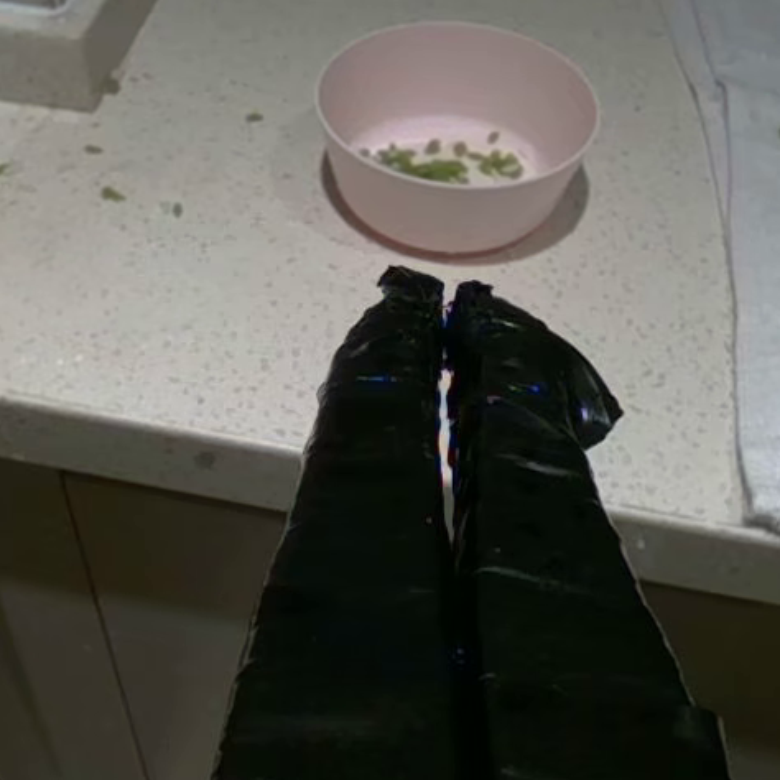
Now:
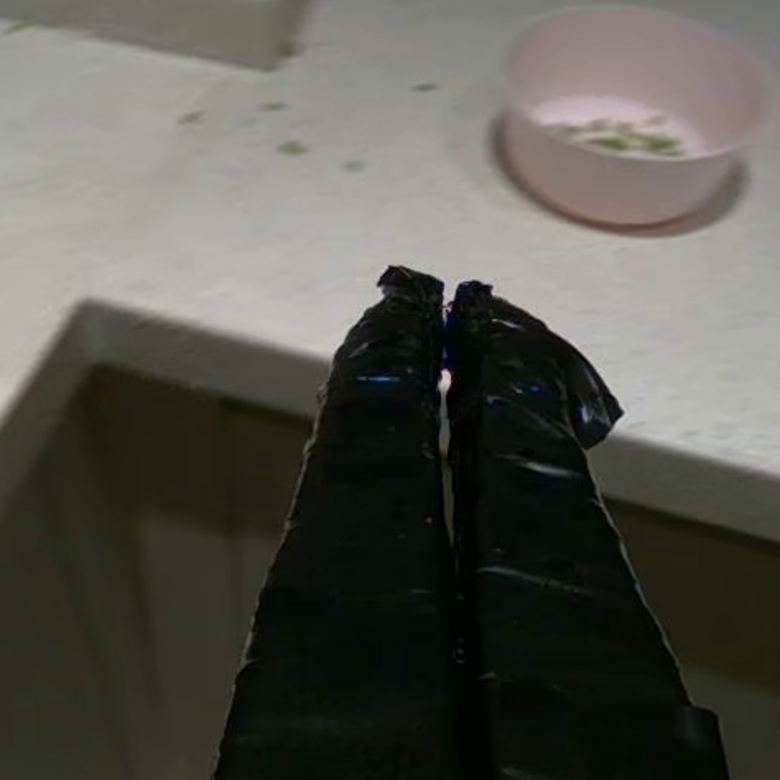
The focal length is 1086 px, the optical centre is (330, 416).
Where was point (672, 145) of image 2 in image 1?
[510, 163]
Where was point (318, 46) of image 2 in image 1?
[140, 81]
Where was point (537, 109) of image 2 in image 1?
[365, 135]
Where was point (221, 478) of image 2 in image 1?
[71, 544]
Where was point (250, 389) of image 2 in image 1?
[73, 461]
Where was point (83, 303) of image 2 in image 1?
out of view
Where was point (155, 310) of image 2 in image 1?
out of view
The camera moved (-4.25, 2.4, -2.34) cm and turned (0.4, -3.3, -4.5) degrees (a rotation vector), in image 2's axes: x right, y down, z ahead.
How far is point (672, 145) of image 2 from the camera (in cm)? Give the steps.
Same point in image 1: (510, 163)
Lens distortion: small
With the camera's turn undone = (510, 163) rotated by (-0.4, 3.3, 4.5) degrees = (594, 186)
Shift in x = 594 - 672 = -78 px
Pixels from centre = 594 - 330 = 264 px
Depth = (focal length * move right - pixels from centre * move ahead) / shift = (1086 * (-4.25) - 264 * (-2.34)) / (-78) = (-4615.5 - (-617.76)) / (-78) = -3997.74 / (-78) = 51.3 cm
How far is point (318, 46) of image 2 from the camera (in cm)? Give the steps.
Same point in image 1: (140, 81)
Lens distortion: small
With the camera's turn undone = (140, 81) rotated by (-0.4, 3.3, 4.5) degrees = (230, 81)
Shift in x = 230 - 318 = -88 px
Pixels from centre = 230 - 330 = -100 px
Depth = (focal length * move right - pixels from centre * move ahead) / shift = (1086 * (-4.25) - (-100) * (-2.34)) / (-88) = (-4615.5 - 234) / (-88) = -4849.5 / (-88) = 55.1 cm
